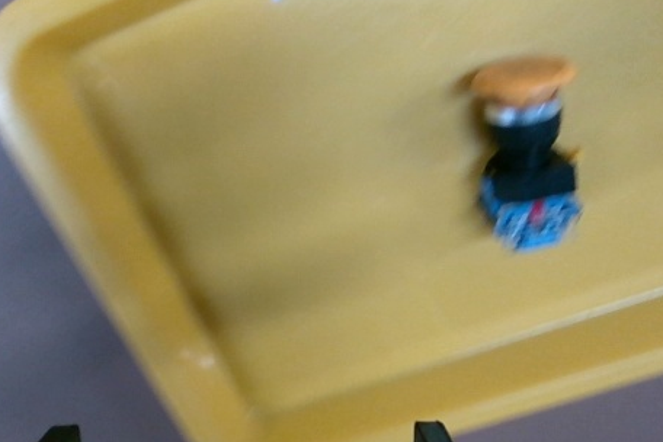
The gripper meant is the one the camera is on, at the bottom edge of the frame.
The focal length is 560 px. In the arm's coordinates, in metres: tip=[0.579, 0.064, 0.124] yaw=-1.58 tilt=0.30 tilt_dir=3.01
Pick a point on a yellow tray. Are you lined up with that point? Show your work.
Yellow tray: pixel (228, 105)
Spot straight below the gripper: (270, 246)
Offset right in the picture ≈ -0.017 m
Offset up in the picture ≈ 0.069 m
Picture right, in the arm's axes = (cos(yaw), sin(yaw)) = (cos(-1.58), sin(-1.58)) = (-0.009, -1.000)
Picture up, in the arm's axes = (-sin(yaw), cos(yaw)) = (1.000, -0.009)
Move = offset right × picture right + offset up × picture up = -0.017 × (-0.009, -1.000) + 0.069 × (1.000, -0.009) = (0.069, 0.016) m
Goal = tip + move = (0.579, 0.064) + (0.069, 0.016) = (0.648, 0.080) m
Length of the move = √(0.069² + 0.016²) = 0.071 m
Lined up (within 0.02 m)? 0.071 ≥ 0.02, so no
